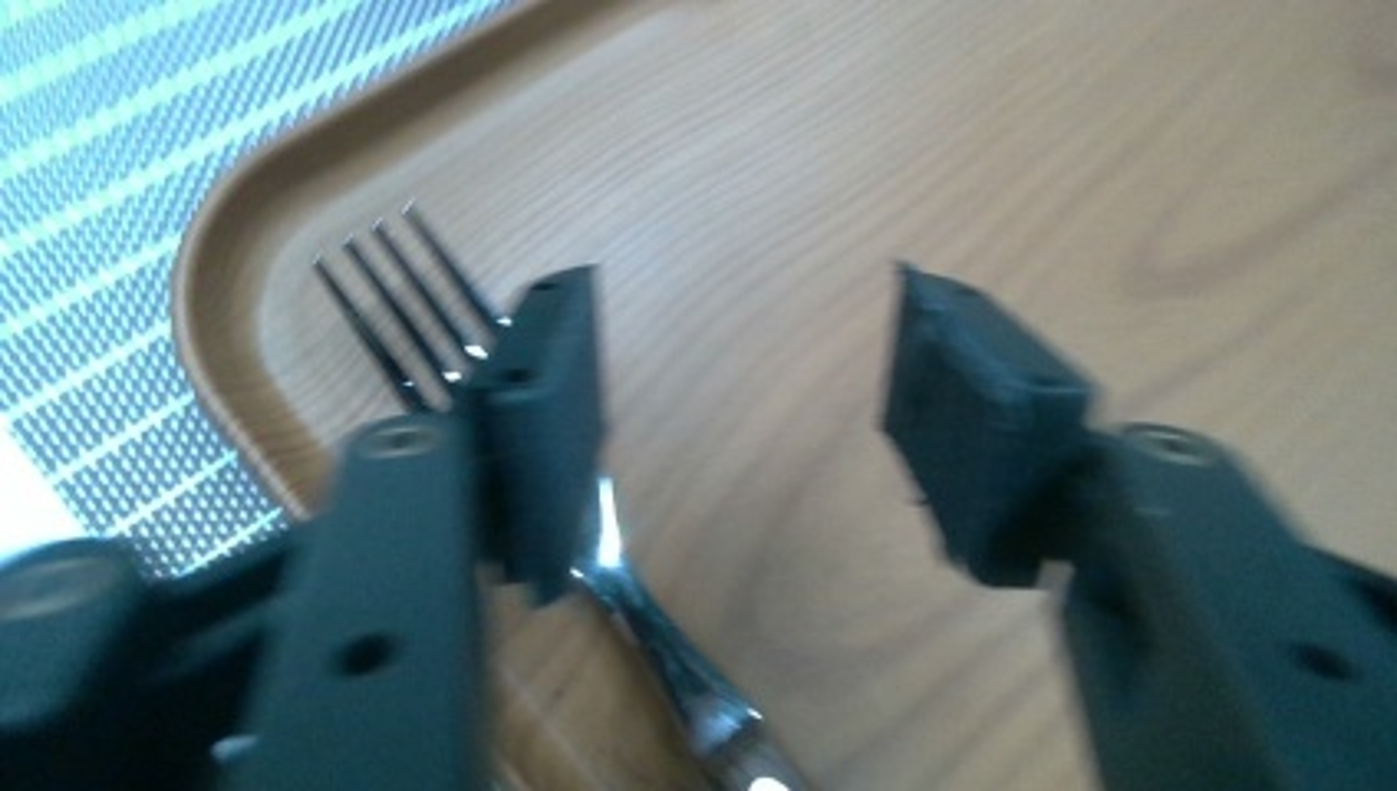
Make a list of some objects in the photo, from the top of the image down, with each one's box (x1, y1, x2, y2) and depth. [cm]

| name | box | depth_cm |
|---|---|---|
| brown wooden tray | [175, 0, 1397, 791] | 17.3 |
| blue woven placemat | [0, 0, 507, 577] | 12.7 |
| metal fork | [313, 204, 807, 791] | 13.1 |

